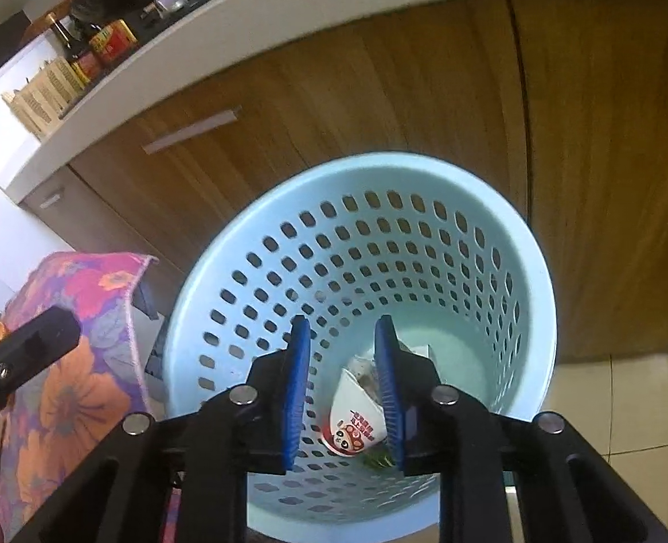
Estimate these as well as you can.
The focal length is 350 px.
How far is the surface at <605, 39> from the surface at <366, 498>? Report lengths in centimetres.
34

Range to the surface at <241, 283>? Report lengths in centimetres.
31

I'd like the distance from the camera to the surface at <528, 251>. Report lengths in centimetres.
17

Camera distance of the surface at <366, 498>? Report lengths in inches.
8

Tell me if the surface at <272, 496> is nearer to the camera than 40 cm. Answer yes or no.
Yes

